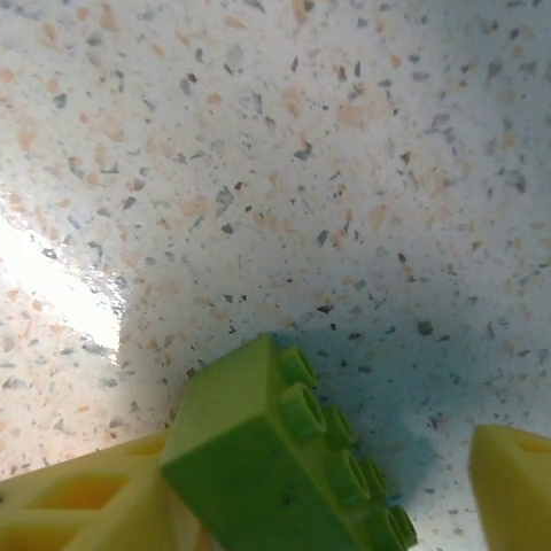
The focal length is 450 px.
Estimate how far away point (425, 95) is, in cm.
8.7
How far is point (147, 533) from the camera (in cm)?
6.5
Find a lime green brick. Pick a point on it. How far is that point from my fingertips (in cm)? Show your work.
Where the fingertips would meet: pixel (338, 447), depth ≈ 9.3 cm
Lime green brick: pixel (260, 462), depth ≈ 6.9 cm
Forward = object depth − fingertip depth = 6.9 − 9.3 = -2.4 cm
Right of the fingertips ≈ -1.2 cm
Down from the fingertips ≈ -0.7 cm
Straight-line distance = √(forward² + right² + down²) = √((-2.4)² + (-1.2)² + (-0.7)²) = 2.8 cm
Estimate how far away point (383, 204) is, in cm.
9.2
